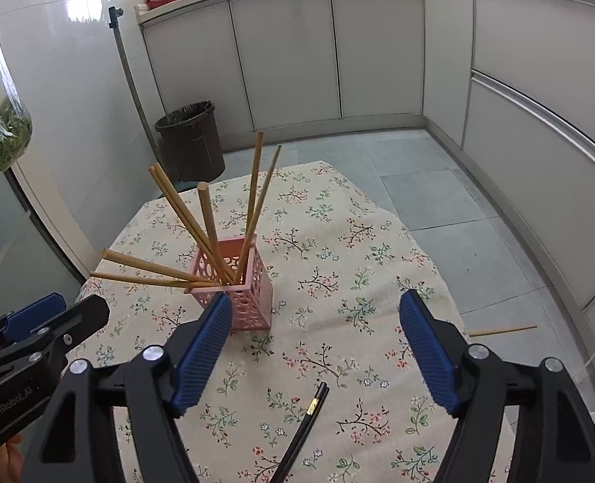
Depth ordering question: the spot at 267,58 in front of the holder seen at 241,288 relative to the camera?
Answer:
no
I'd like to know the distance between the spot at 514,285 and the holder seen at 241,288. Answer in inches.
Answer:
about 27.5 in
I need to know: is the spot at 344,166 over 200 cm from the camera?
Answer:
no
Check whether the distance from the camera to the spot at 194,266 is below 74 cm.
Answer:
yes
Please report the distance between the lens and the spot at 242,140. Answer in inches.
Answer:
about 49.7 in
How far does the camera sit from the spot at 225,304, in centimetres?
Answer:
about 11.0 cm
